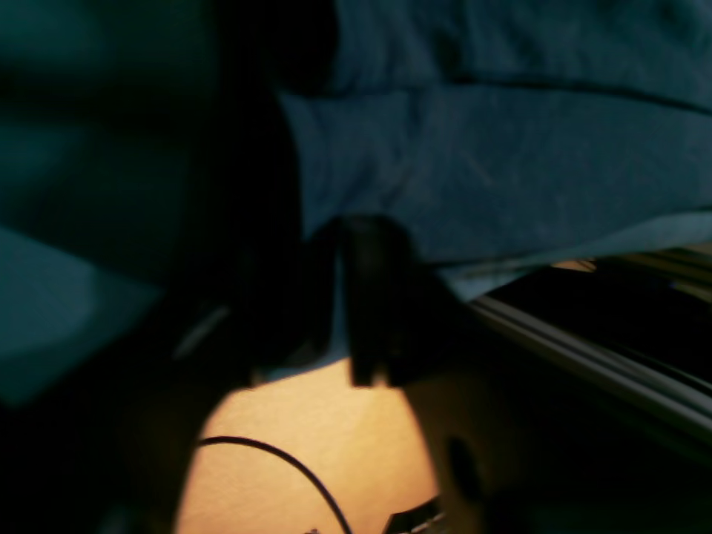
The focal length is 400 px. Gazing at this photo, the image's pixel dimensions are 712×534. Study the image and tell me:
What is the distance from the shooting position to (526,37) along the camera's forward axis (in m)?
0.140

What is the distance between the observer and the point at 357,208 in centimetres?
10.7

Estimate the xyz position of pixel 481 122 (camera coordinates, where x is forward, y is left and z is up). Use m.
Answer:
(0.144, -0.043, 0.050)

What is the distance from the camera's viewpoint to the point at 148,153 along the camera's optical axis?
0.090m

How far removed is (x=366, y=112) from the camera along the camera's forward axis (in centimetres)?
10.5

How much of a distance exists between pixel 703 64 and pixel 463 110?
0.157 m

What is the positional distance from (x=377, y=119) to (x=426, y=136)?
0.060ft

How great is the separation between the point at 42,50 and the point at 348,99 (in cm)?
6.6

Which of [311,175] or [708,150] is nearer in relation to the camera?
[311,175]

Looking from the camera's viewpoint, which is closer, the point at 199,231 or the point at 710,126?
the point at 199,231

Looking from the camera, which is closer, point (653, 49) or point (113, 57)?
point (113, 57)

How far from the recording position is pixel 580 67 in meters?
0.159

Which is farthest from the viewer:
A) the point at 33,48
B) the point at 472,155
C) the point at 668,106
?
the point at 668,106

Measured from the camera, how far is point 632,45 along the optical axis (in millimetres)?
175

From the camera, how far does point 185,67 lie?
88mm

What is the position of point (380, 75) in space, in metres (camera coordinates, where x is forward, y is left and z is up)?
(0.104, -0.006, 0.049)

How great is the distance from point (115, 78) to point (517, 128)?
13.1cm

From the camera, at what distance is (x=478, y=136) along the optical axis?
143 mm

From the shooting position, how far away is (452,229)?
14.2cm

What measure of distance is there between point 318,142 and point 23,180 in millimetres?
64

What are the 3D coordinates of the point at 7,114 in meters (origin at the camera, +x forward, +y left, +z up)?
(0.074, 0.069, 0.030)

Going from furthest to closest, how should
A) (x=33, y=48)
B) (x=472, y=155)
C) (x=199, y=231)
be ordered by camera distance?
(x=472, y=155) > (x=199, y=231) > (x=33, y=48)
